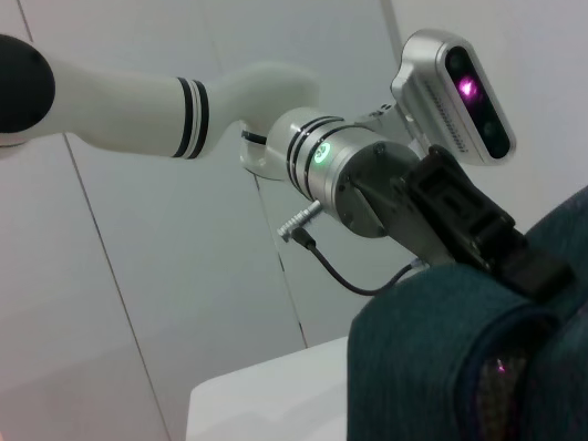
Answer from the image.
From the viewpoint of this photo, the point at (x=78, y=37) is 1.45 m away.
The camera depth at the point at (x=20, y=252) is 1.52 m.
The distance from the camera to the point at (x=49, y=418) comes out to 1.59 m.
Of the point at (x=509, y=190) and the point at (x=142, y=334), the lower depth value goes to the point at (x=509, y=190).
Measured from the camera, the point at (x=292, y=51) is 1.46 m away.
The camera is separated from the point at (x=278, y=55) by 1.46 m.
distance from the point at (x=78, y=37) to the point at (x=278, y=55) is roughly 0.43 m
